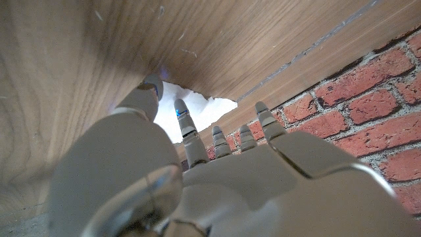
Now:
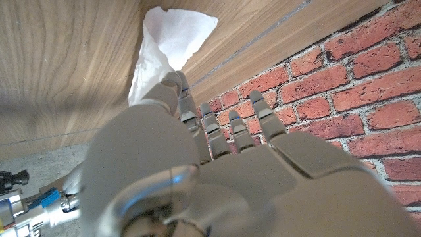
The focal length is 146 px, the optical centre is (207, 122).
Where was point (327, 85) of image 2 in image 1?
[327, 132]
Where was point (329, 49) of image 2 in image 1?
[321, 95]
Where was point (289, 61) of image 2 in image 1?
[281, 108]
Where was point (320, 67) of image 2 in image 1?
[315, 113]
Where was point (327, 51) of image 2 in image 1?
[319, 98]
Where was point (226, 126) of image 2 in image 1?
hidden
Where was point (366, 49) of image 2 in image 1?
[358, 95]
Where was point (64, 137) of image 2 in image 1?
[38, 207]
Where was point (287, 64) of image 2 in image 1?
[280, 111]
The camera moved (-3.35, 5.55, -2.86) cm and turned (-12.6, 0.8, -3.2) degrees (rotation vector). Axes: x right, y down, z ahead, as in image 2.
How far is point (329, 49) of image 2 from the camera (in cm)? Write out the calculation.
Same point in image 1: (321, 95)
Lens distortion: small, but non-square pixels can throw off triangulation
Depth ≈ 43.7 cm
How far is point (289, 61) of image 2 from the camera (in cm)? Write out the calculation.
Same point in image 1: (281, 108)
Lens distortion: small, but non-square pixels can throw off triangulation
Depth ≈ 50.6 cm
